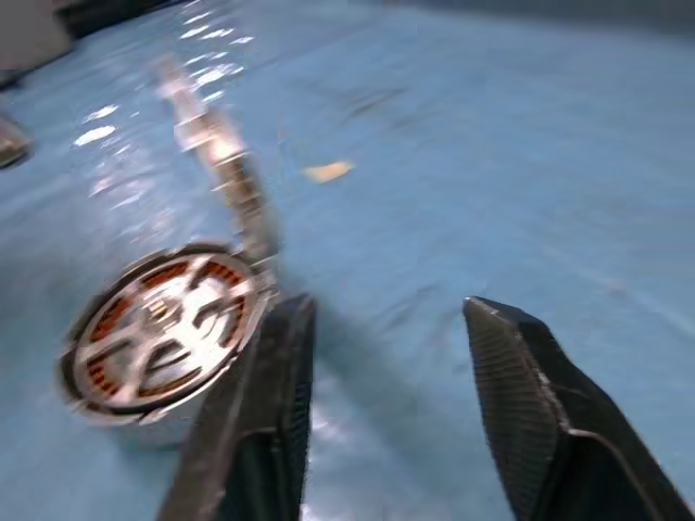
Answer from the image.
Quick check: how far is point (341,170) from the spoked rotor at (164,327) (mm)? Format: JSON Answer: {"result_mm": 158}
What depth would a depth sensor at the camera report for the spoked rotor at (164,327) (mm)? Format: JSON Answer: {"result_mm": 185}
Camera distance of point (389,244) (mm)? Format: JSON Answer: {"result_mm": 233}
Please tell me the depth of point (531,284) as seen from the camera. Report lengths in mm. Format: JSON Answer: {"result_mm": 197}
